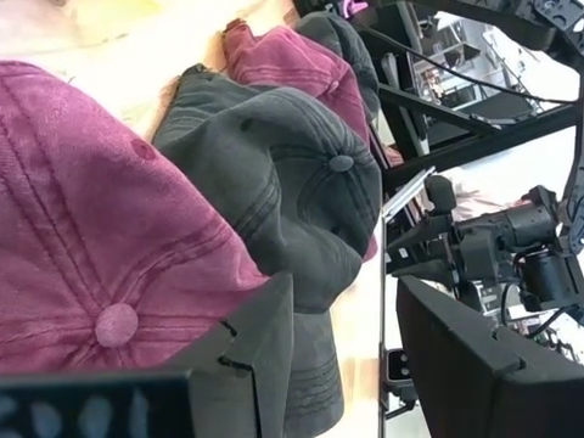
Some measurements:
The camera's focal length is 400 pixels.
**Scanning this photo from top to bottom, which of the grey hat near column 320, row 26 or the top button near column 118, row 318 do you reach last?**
The top button

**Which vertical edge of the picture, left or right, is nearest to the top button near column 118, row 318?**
Left

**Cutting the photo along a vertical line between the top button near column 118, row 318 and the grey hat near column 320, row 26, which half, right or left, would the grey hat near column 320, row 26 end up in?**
Right

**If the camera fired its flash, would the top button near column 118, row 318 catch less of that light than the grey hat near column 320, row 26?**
No

